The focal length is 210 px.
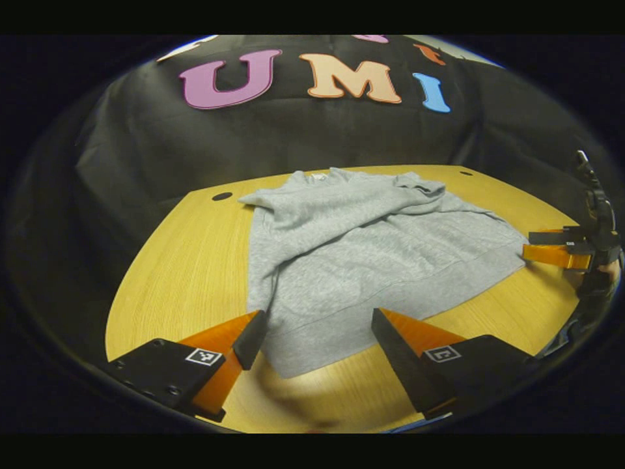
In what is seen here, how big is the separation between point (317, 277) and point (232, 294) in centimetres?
10.2

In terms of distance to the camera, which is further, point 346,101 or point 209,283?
point 346,101

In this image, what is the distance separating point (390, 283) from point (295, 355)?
4.98 inches

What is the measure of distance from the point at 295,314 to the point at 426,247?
0.607 feet

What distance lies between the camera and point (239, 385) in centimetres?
11.7

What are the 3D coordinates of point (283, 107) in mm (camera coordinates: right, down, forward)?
(-103, -498, 591)

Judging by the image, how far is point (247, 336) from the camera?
0.352 feet

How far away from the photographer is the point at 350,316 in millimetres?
175

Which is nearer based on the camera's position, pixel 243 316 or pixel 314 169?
pixel 243 316

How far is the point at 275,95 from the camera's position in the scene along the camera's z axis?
55.6cm

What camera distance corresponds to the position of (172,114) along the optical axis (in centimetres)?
46.6

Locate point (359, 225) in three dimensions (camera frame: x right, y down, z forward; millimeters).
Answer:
(72, -16, 313)

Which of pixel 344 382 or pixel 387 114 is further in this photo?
pixel 387 114

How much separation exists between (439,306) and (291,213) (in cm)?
24.8

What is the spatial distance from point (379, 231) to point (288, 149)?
0.552 m

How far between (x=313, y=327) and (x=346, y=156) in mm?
730

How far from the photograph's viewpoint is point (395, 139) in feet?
2.282

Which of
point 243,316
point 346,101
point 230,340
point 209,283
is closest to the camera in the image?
point 230,340

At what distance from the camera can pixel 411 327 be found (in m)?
0.104

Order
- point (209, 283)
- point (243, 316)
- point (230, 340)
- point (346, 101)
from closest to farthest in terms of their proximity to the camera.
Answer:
point (230, 340)
point (243, 316)
point (209, 283)
point (346, 101)

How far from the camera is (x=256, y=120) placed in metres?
0.594

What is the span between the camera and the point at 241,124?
584 mm

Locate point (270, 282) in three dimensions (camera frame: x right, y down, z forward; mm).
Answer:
(-46, 59, 217)
